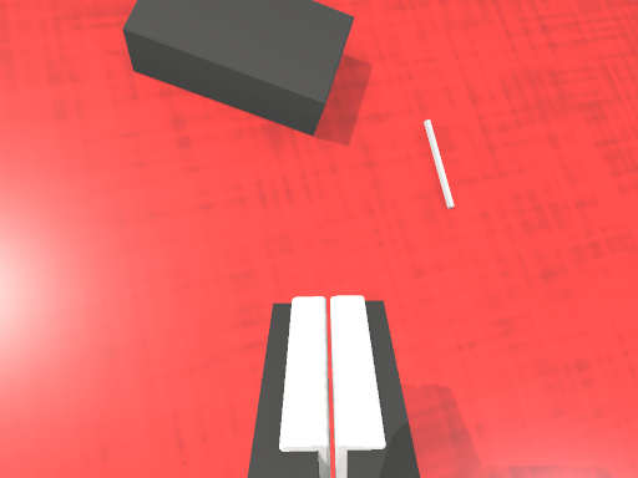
Prompt: How far left/right must the TCP travel to sit in line with the box at (243, 52)?
[A] right: 3.0 cm [B] left: 3.0 cm
Response: B

Prompt: In the eye-in-hand camera, how far vertically is the box at (243, 52) from the gripper's approach line?
[A] up: 4.5 cm [B] down: 4.5 cm
Response: A

Prompt: In the end effector's frame, what displacement reaches the point at (55, 468)?
[A] right: 8.8 cm, then up: 7.4 cm, then forward: 2.6 cm [B] left: 8.8 cm, then down: 7.4 cm, then forward: 2.6 cm [C] left: 8.8 cm, then up: 7.4 cm, then forward: 2.6 cm [D] right: 8.8 cm, then down: 7.4 cm, then forward: 2.6 cm
Response: B

Prompt: I need to know whether the driver bit at (439, 163) is less than 31 cm from the hand's fingertips.
[A] Yes [B] No
Response: A

Prompt: Are you pointing at the point at (466, 127) closely enough that the miss is under 5 cm?
[A] Yes [B] No
Response: B

Prompt: Does the point at (406, 225) lie on the left-hand or right-hand side of the gripper?
[A] right [B] left
Response: A

Prompt: What's the distance from my viewpoint to the box at (243, 52)?
[A] 4.8 cm [B] 9.6 cm [C] 19.0 cm
Response: C

